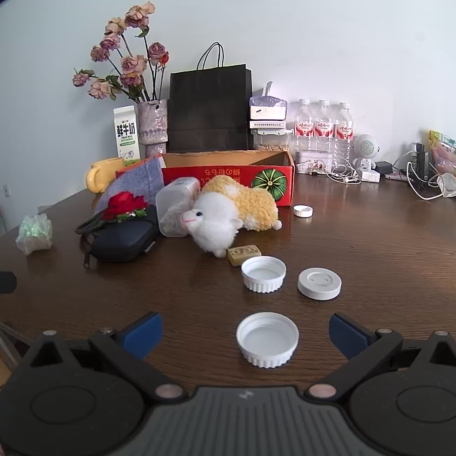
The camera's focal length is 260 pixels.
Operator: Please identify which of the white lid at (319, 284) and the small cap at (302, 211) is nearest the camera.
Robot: Comparing how far the white lid at (319, 284) and the small cap at (302, 211) are from the camera, the nearer is the white lid.
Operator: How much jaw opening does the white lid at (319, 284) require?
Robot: The white lid at (319, 284) has a width of 0.040 m.
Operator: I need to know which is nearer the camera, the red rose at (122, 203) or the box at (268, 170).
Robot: Out of the red rose at (122, 203) and the box at (268, 170), closest to the camera is the red rose.
